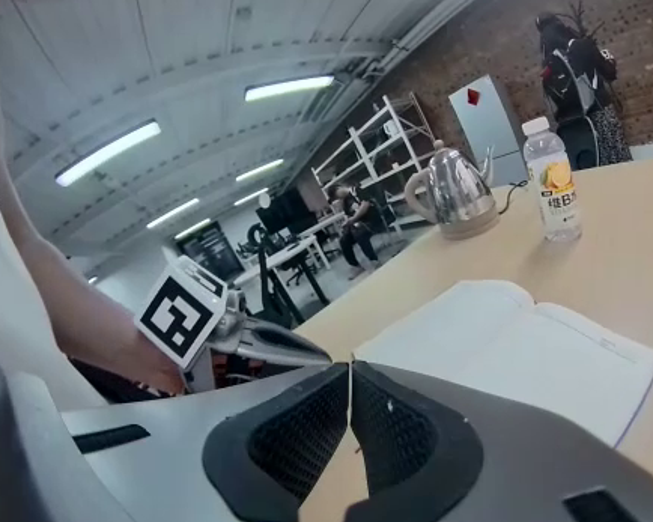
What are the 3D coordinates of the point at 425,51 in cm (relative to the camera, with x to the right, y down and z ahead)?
(125.4, -279.8, 219.1)

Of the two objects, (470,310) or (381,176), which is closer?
(470,310)

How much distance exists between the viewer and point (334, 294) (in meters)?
2.843

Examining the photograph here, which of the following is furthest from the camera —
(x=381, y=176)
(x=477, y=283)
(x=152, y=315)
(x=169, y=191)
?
(x=169, y=191)

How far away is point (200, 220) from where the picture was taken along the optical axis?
198.26 inches

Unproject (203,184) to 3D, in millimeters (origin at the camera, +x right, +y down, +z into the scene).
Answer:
(-2720, -1662, 4598)

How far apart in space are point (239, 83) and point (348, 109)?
85.72 inches

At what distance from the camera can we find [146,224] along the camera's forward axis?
14.292 ft

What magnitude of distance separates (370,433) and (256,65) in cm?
293.9

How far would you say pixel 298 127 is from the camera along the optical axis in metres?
4.045

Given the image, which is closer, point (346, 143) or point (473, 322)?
point (473, 322)

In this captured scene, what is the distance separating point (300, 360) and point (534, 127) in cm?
42.6

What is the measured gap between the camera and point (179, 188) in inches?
165.09

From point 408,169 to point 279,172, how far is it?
3423mm

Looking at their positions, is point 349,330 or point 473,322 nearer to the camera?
point 473,322

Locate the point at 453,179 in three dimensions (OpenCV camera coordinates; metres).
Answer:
(0.287, -0.185, 0.453)

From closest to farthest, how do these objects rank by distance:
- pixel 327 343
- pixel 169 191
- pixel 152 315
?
pixel 152 315 < pixel 327 343 < pixel 169 191

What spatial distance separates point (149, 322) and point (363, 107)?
14.482ft

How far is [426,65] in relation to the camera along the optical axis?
7.554 ft

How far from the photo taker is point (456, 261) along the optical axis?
402 millimetres

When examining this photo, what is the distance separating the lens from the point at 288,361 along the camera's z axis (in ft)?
0.653

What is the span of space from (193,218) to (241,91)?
344.0cm

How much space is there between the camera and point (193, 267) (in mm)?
194
